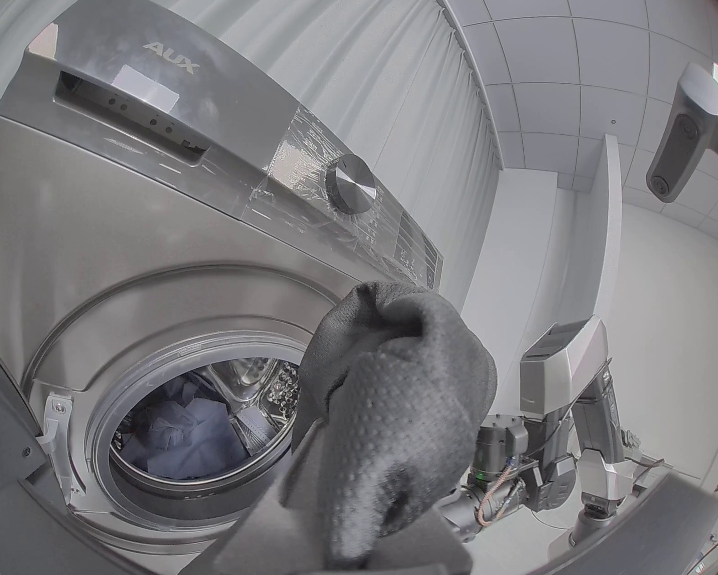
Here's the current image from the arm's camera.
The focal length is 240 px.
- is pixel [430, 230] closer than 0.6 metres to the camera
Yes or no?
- no
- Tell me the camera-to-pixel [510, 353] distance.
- 2.14 metres
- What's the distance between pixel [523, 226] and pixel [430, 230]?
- 1.67 metres
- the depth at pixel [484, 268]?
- 2.45 metres
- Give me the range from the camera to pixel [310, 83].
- 0.65 metres
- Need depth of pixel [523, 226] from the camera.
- 2.36 metres
